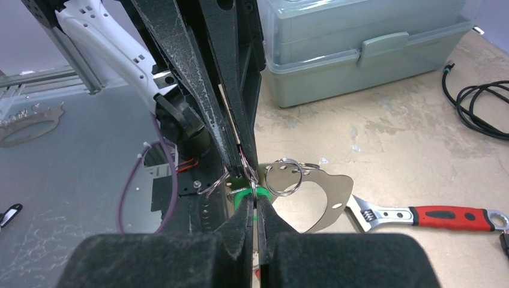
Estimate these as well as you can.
The left-right offset of the red-handled wrench at 448,217 with respect to the end effector is 27.8 centimeters to the right.
Ignoring sideways offset, the red-handled wrench at 448,217 is ahead of the fingertips along the tool axis by 10.1 centimeters.
